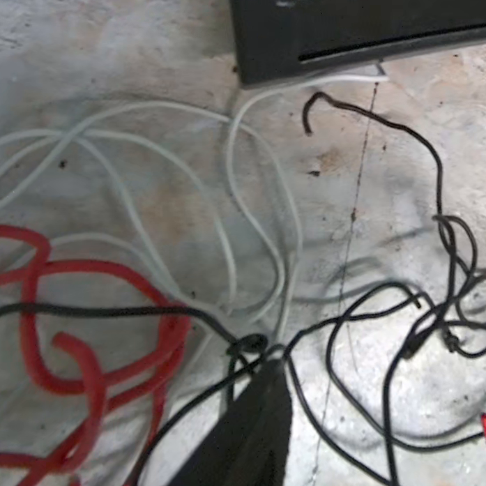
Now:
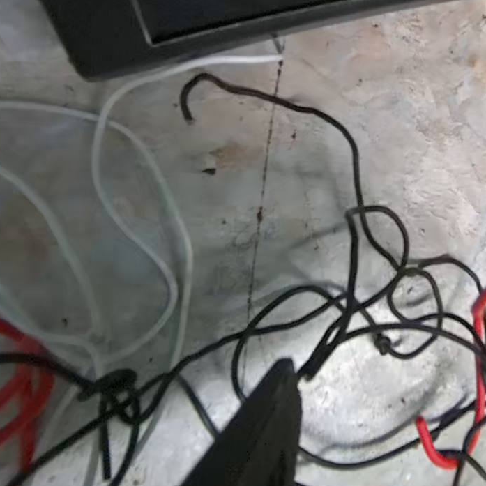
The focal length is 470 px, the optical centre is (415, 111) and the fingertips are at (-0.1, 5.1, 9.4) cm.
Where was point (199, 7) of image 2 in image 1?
[337, 33]
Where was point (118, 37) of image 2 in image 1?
[280, 54]
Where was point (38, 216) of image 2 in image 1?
[182, 200]
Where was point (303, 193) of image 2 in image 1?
[390, 199]
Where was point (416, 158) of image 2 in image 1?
[485, 176]
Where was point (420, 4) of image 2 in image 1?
out of view
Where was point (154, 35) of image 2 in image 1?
[300, 54]
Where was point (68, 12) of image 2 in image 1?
[249, 32]
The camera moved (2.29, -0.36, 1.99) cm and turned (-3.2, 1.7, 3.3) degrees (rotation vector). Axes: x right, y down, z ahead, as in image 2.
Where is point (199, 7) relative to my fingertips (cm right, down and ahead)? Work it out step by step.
Same point in image 1: (337, 33)
Lens distortion: small
Without the rotation = (337, 33) rotated by (3.2, -1.7, -3.3) degrees = (316, 10)
Shift in x = 316 − 199 = 117 px
Pixels from centre = 316 − 415 = -99 px
Depth = (focal length × move right − pixels from centre × move ahead) ÷ shift = (470 × 2.29 − (-99) × 1.99) ÷ 117 = (1076.3 − (-197.01)) ÷ 117 = 1273.31 ÷ 117 = 10.9 cm
Right of the camera = (x − centre x) × depth ÷ focal length = (199 − 415) × 10.9 ÷ 470 = -5.0 cm
Down from the camera = (y − centre y) × depth ÷ focal length = (7 − 111) × 10.9 ÷ 470 = -2.4 cm
Offset = (right, down, depth) − fingertips = (-5.0, -2.4, 10.9) − (-0.1, 5.1, 9.4) = (-4.9, -7.5, 1.5) cm
Between the fingers? no
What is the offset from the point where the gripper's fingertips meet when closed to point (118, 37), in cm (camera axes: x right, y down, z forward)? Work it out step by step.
Same point in image 1: (280, 54)
Lens distortion: small
Without the rotation = (280, 54) rotated by (3.2, -1.7, -3.3) degrees = (260, 35)
Shift in x = 260 − 118 = 142 px
Pixels from centre = 260 − 415 = -155 px
Depth = (focal length × move right − pixels from centre × move ahead) ÷ shift = (470 × 2.29 − (-155) × 1.99) ÷ 142 = (1076.3 − (-308.45)) ÷ 142 = 1384.75 ÷ 142 = 9.8 cm
Right of the camera = (x − centre x) × depth ÷ focal length = (118 − 415) × 9.8 ÷ 470 = -6.2 cm
Down from the camera = (y − centre y) × depth ÷ focal length = (37 − 111) × 9.8 ÷ 470 = -1.5 cm
Offset = (right, down, depth) − fingertips = (-6.2, -1.5, 9.8) − (-0.1, 5.1, 9.4) = (-6.1, -6.6, 0.4) cm
Between the fingers? no
